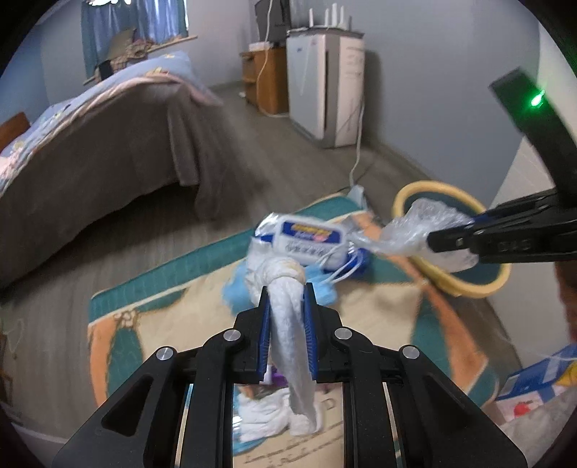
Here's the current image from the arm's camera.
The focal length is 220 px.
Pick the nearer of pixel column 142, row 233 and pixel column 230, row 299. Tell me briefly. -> I'd say pixel column 230, row 299.
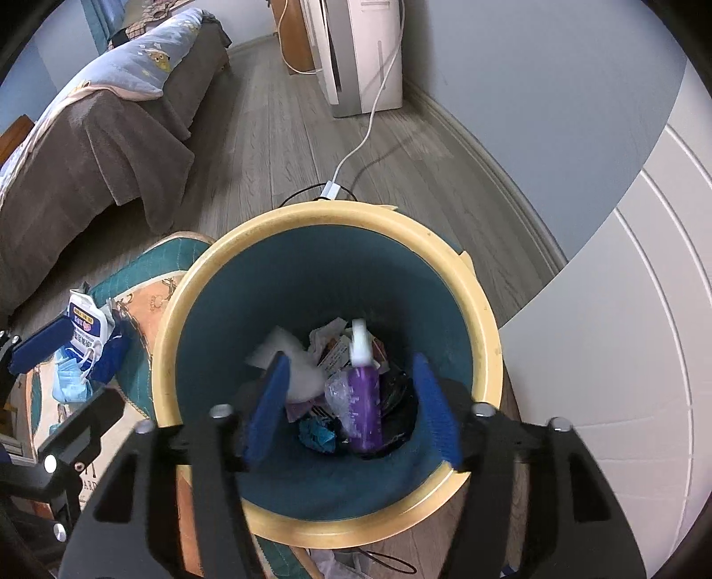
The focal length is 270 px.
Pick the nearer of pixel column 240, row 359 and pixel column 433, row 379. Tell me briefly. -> I'd say pixel column 433, row 379.
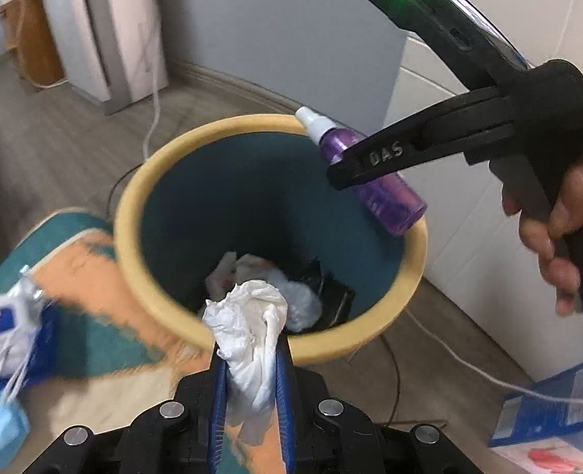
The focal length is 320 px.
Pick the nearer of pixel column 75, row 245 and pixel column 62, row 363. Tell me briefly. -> I'd say pixel column 62, row 363.
